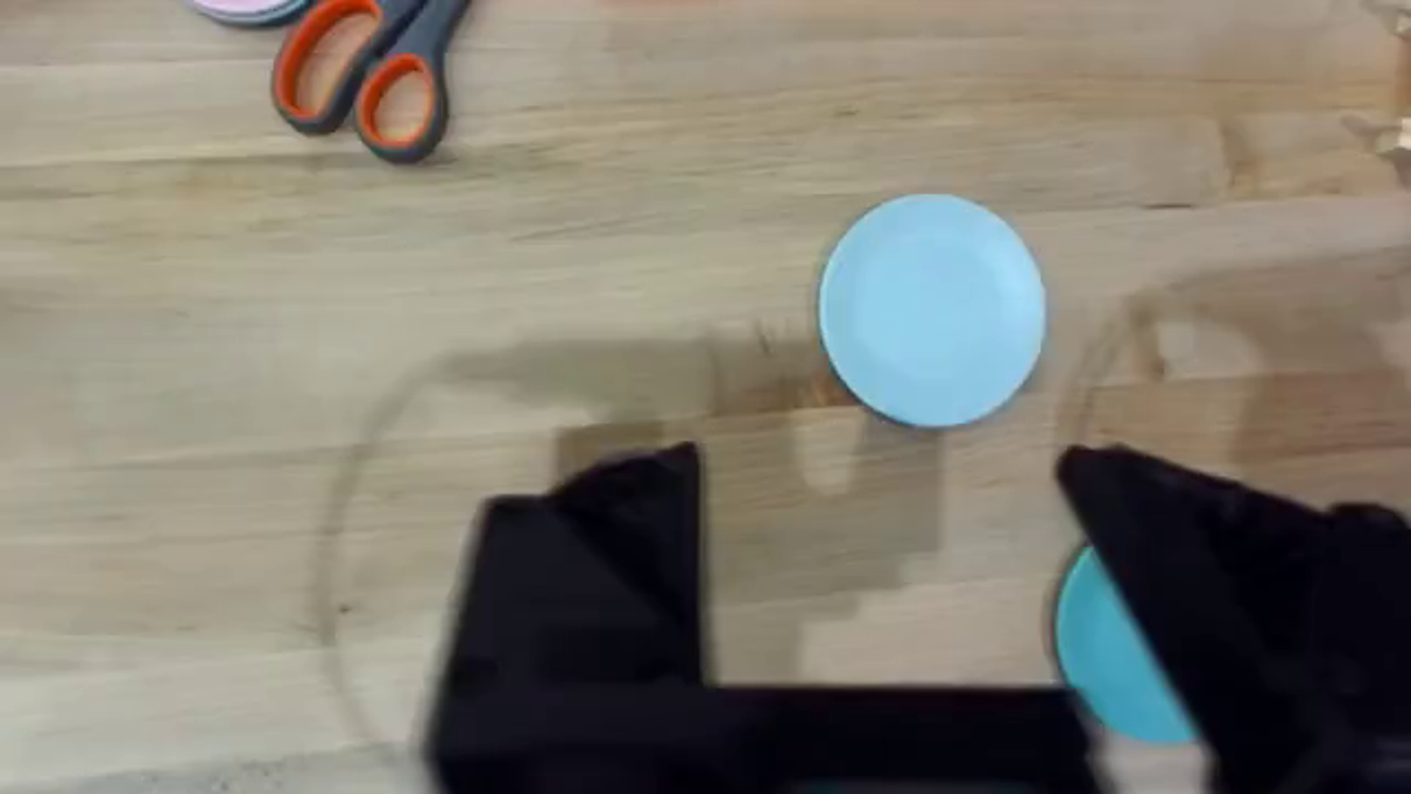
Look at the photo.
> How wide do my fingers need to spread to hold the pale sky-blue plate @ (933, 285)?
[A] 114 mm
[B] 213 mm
A
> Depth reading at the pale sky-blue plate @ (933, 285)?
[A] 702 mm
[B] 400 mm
B
